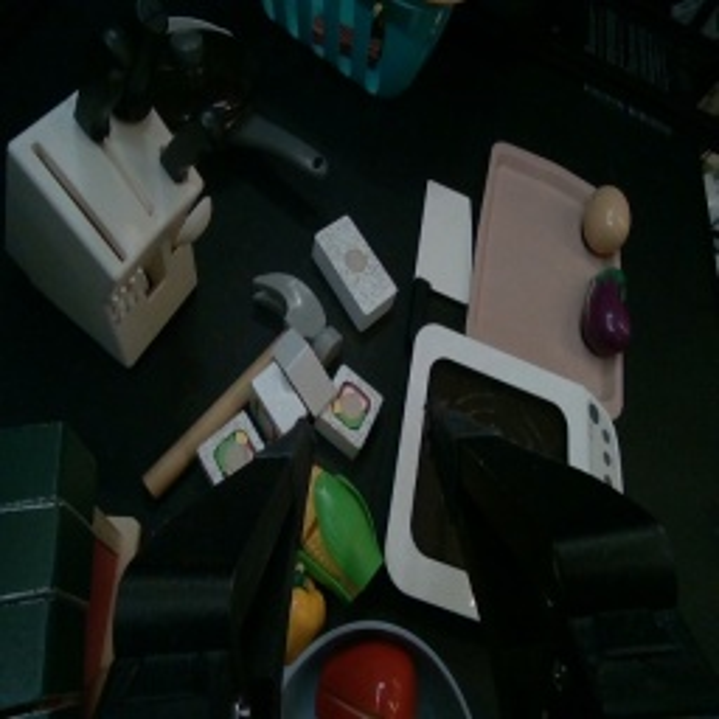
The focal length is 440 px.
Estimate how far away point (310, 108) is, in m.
0.481
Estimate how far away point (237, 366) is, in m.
0.362
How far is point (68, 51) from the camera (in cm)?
44.3
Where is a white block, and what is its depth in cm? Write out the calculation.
Pixel: (349, 422)
Edge pixels: (332, 404), (371, 421)
Span in pixels = sqrt((371 - 332)**2 + (421 - 404)**2) = 43 px
Real span ~ 3.2 cm
Depth = focal length * real span / span in pixels = 440 * 3.2 / 43 = 32.7 cm
